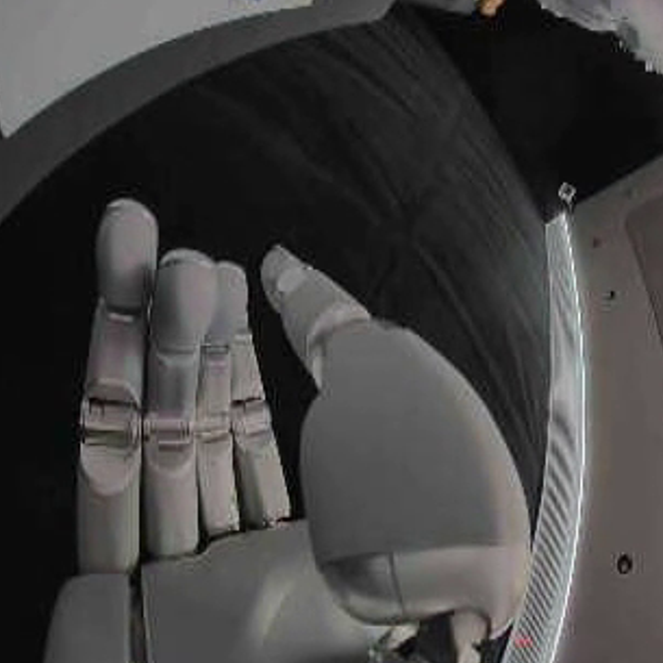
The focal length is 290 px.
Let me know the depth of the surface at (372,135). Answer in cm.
111.8
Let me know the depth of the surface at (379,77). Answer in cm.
130.5
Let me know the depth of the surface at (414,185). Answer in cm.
117.9
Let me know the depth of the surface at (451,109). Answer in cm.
170.4
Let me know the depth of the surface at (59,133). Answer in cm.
14.7
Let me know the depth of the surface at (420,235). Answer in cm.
110.9
